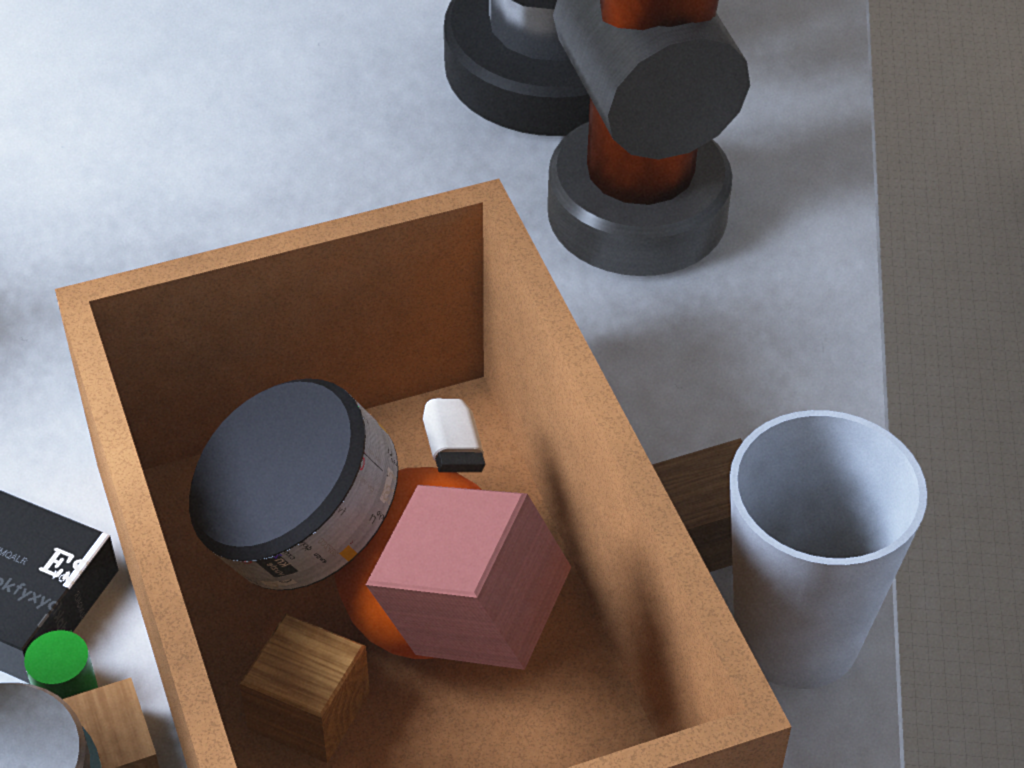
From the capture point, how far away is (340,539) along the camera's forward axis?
2.587ft

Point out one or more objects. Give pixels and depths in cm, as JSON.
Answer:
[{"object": "can", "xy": [293, 484], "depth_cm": 79.2}, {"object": "plug", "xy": [453, 436], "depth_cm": 83.4}]

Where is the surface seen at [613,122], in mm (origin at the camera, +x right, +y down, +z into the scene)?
(48, -122, 928)

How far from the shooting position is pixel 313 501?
78.2 centimetres

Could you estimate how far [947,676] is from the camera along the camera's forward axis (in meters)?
1.59

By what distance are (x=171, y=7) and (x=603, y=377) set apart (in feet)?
1.54

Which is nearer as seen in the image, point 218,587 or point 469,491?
point 469,491

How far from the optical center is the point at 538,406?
34.45 inches

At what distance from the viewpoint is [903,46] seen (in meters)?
2.11

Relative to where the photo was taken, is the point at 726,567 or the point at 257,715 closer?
the point at 257,715

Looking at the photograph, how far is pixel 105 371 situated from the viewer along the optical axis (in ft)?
2.65

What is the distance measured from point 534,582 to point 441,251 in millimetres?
194

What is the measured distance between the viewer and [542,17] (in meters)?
1.05

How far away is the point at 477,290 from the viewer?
915 millimetres

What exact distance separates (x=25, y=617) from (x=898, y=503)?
1.208 ft

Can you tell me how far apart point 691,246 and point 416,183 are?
0.513 ft

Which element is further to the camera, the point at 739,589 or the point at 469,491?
the point at 739,589

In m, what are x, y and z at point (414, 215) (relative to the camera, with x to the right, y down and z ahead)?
(-0.043, -0.074, 0.868)
